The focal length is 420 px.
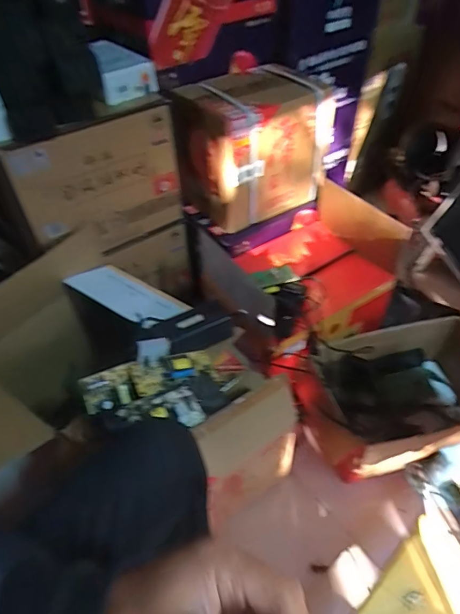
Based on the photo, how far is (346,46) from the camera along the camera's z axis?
113.4 cm

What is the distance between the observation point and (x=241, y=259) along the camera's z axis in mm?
1070

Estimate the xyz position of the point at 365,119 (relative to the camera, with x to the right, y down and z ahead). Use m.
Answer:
(0.467, -0.647, 1.448)

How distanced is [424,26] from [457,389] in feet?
3.98

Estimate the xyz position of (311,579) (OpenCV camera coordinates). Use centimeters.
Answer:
(16.1, 54.1, 83.8)

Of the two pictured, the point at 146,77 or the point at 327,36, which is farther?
the point at 327,36

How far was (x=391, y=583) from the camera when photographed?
1.198ft

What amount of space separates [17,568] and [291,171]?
970 mm

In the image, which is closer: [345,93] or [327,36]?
[327,36]

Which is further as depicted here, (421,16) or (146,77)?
(421,16)

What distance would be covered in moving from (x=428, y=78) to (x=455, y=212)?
1.963 ft

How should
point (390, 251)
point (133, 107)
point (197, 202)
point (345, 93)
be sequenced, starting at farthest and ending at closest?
point (345, 93)
point (197, 202)
point (390, 251)
point (133, 107)

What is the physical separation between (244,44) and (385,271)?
644 mm

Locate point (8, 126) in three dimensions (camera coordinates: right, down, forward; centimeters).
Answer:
(-39.3, -32.1, 75.1)

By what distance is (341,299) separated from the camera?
0.96 m

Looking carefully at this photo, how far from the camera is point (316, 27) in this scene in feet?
3.46

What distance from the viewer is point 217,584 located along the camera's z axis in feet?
0.76

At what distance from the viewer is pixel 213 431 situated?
0.65 meters

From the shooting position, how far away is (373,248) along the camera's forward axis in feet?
3.34

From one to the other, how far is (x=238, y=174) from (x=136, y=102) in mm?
262

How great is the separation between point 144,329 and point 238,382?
8.65 inches

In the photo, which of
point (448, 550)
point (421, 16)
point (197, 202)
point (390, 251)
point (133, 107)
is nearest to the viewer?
point (448, 550)

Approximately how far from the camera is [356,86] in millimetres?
1247
